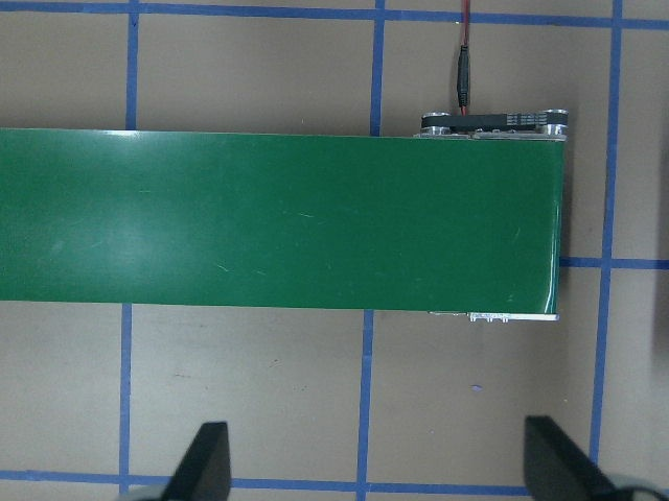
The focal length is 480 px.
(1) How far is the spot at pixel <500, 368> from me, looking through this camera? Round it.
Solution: Around 49 cm
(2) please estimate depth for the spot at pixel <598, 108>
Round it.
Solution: Around 47 cm
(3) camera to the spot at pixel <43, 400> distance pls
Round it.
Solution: Around 48 cm
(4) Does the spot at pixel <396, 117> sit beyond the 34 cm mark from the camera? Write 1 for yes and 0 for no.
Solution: 1
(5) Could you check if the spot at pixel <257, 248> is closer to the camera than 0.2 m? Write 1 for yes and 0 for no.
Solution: 0
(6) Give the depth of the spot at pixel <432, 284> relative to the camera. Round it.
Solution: Around 42 cm
